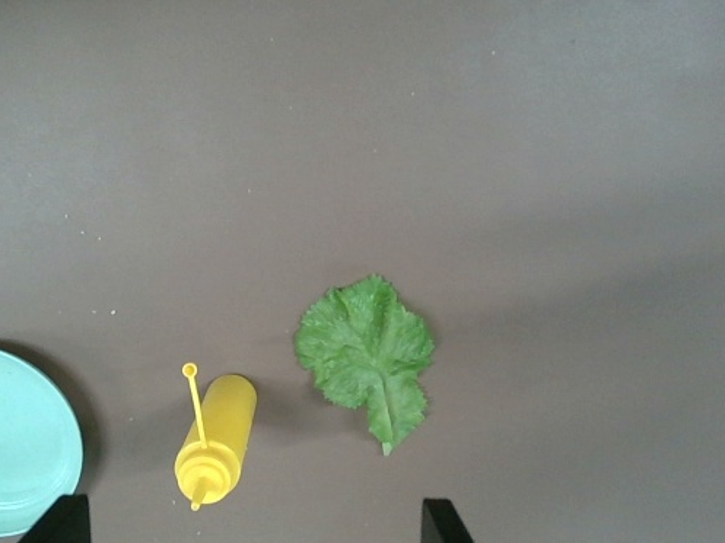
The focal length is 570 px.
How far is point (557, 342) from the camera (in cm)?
52.1
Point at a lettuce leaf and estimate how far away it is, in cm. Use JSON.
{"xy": [363, 346], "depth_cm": 51.3}
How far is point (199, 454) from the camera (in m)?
0.40
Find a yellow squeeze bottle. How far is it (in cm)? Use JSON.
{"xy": [209, 463], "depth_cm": 39.1}
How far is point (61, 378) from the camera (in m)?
0.54
